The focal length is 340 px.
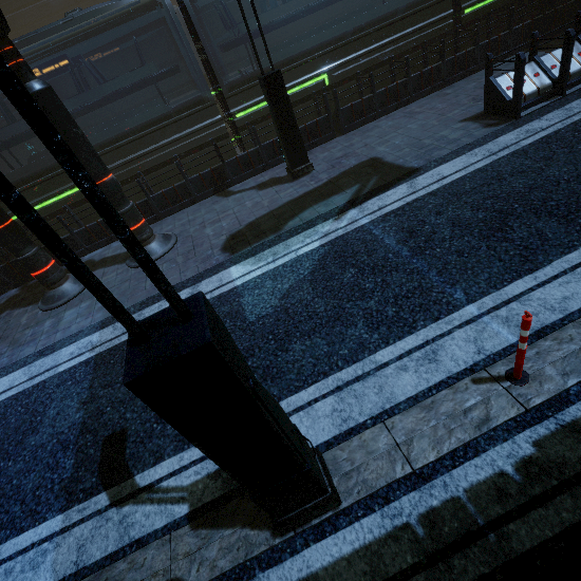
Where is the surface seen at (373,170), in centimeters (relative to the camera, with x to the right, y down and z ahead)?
(200, -289, 811)

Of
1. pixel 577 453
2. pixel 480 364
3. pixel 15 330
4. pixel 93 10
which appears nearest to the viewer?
pixel 577 453

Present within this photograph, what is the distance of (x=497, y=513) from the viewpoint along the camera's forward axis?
109 inches

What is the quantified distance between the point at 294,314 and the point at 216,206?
562cm

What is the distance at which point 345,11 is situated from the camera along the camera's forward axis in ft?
53.3

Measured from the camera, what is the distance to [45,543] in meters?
3.89

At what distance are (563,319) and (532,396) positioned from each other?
1.16 metres

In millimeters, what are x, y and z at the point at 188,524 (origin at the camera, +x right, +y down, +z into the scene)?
(-1055, 2427, 3508)

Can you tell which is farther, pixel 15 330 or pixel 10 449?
pixel 15 330

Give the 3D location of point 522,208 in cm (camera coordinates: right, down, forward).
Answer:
(372, -132, 539)

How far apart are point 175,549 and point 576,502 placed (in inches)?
142

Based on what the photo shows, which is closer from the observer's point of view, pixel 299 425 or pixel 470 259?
pixel 299 425

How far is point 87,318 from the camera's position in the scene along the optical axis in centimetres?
739

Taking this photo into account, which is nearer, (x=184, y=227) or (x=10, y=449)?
(x=10, y=449)

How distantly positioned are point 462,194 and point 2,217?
9.48 metres

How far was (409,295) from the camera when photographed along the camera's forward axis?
15.9ft

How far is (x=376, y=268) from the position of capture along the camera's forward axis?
548 centimetres

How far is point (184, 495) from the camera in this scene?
3.76m

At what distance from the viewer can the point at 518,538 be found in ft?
8.59

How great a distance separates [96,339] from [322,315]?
4.59 meters

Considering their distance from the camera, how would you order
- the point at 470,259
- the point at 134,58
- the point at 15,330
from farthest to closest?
the point at 134,58, the point at 15,330, the point at 470,259

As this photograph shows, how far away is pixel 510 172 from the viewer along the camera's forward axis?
621 centimetres

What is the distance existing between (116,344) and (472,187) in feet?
23.7
